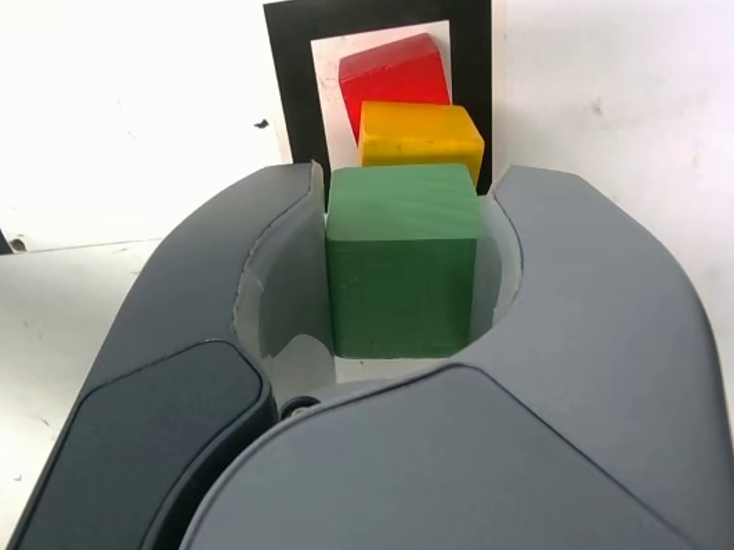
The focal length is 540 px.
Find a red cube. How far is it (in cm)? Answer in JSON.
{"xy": [402, 72], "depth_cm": 20.6}
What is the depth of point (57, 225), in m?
0.29
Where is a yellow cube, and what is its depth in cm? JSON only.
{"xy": [402, 134], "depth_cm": 17.6}
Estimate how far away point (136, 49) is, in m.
0.25
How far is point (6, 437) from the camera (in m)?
0.39
